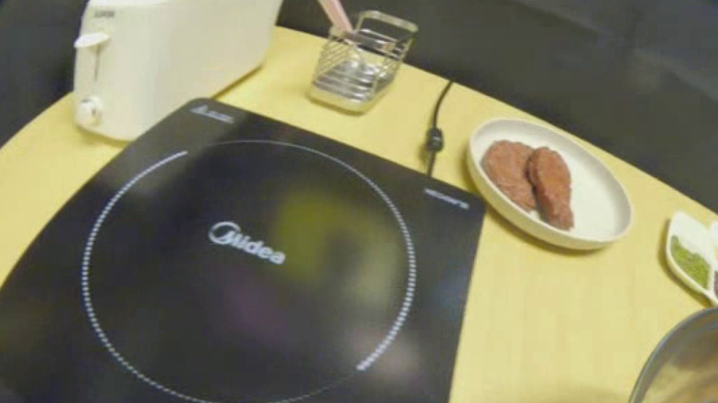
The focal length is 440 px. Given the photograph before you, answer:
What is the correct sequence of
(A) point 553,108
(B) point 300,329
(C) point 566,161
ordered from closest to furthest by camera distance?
1. (B) point 300,329
2. (C) point 566,161
3. (A) point 553,108

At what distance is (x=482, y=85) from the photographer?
516 mm

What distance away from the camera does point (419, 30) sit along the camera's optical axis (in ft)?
1.644

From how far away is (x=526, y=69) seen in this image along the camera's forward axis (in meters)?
0.482

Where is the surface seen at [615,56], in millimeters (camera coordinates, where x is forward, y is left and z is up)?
(425, -275, 213)

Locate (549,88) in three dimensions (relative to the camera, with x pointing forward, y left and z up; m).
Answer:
(0.486, -0.218, 0.167)

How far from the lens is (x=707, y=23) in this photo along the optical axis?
1.142 ft

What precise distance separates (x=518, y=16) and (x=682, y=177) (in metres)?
0.340

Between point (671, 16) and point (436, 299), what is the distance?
0.454 meters

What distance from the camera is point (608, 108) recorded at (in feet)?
1.537

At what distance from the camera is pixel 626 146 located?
488 millimetres

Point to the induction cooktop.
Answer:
[224, 330]

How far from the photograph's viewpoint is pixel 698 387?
0.154 metres

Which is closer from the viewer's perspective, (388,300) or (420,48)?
(388,300)

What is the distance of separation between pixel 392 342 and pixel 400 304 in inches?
0.96

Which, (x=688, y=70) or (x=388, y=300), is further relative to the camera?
(x=688, y=70)

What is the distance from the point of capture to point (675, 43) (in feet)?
1.257

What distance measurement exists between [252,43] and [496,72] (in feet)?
0.984
